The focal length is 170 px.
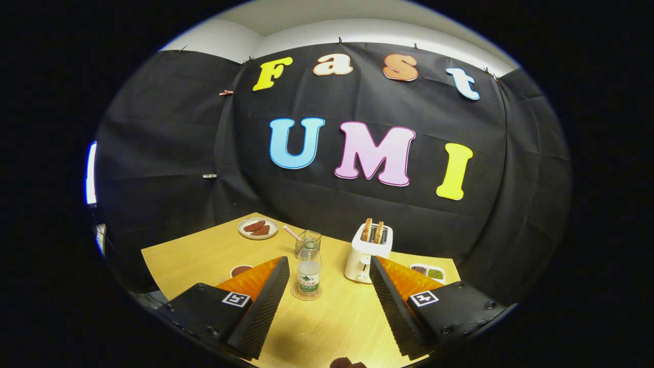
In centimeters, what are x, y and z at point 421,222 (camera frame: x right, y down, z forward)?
(41.3, 16.6, 68.1)

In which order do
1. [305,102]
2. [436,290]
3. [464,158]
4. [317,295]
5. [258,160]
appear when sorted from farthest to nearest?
[258,160]
[305,102]
[464,158]
[317,295]
[436,290]

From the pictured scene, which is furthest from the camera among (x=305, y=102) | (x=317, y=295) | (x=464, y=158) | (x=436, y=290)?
(x=305, y=102)

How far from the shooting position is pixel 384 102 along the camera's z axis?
2.116 feet

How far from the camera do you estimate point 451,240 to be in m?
0.644

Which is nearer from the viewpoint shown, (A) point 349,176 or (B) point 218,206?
(A) point 349,176

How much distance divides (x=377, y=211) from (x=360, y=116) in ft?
1.652

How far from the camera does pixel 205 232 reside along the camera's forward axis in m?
0.600

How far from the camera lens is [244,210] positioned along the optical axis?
3.309 ft

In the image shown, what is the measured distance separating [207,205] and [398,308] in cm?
128.0

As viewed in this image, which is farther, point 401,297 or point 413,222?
point 413,222

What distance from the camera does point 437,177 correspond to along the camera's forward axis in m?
0.631

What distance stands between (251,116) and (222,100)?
15.60 inches

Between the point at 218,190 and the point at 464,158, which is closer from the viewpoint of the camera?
the point at 464,158

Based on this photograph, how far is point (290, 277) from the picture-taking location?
17.34 inches

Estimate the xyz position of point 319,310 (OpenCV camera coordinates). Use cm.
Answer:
(-3.0, 34.8, 31.7)

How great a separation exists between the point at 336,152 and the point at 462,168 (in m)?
0.598

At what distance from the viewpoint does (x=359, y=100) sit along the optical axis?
67.7 centimetres

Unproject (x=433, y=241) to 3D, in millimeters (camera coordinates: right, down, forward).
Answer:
(496, 285, 675)

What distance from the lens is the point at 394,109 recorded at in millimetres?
638

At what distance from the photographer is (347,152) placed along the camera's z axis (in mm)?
734

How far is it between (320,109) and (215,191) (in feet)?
3.098

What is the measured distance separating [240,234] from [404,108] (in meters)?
1.008
